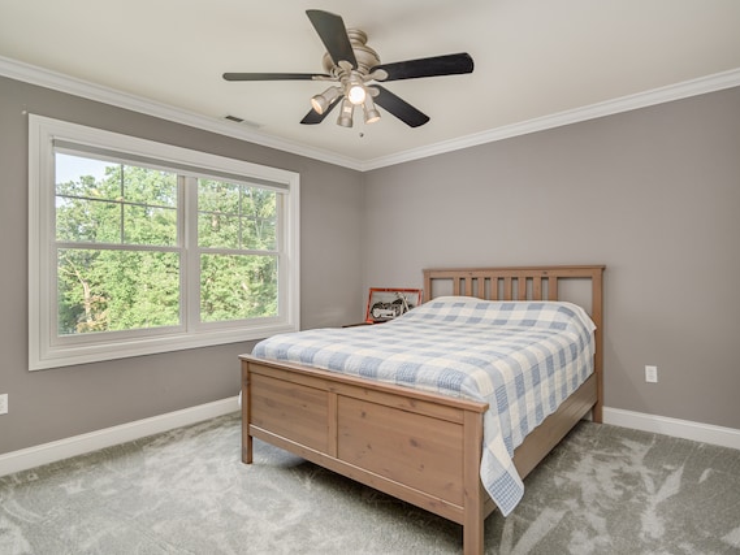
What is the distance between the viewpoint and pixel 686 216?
2.76 m

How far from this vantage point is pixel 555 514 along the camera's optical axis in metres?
1.94

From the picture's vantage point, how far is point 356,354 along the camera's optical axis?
2102 millimetres

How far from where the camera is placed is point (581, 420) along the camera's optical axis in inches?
124

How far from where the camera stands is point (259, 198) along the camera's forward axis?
3.85 metres

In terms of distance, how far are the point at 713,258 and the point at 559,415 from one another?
1.52 meters

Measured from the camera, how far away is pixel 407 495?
5.87ft

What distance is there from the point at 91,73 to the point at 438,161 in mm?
2811

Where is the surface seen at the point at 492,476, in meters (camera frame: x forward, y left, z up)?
(1.55, -0.46, -0.74)

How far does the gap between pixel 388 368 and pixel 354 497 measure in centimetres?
77

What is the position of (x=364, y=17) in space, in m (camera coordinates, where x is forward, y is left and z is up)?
(2.04, 0.02, 1.27)

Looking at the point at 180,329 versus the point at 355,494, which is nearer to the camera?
the point at 355,494

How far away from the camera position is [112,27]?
217 cm

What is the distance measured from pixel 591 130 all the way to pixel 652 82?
1.68 ft

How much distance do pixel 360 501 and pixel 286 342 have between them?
94cm

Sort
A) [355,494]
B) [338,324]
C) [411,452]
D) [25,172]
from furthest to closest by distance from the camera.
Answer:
[338,324]
[25,172]
[355,494]
[411,452]

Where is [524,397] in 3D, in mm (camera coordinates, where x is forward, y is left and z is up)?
(1893, -712, -549)

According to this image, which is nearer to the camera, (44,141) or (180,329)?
(44,141)

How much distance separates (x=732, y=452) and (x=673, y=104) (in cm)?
231

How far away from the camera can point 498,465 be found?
156 centimetres

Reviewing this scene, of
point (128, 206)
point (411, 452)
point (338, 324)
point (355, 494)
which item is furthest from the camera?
point (338, 324)

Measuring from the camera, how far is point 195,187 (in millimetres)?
3368

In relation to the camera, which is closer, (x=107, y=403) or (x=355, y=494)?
(x=355, y=494)
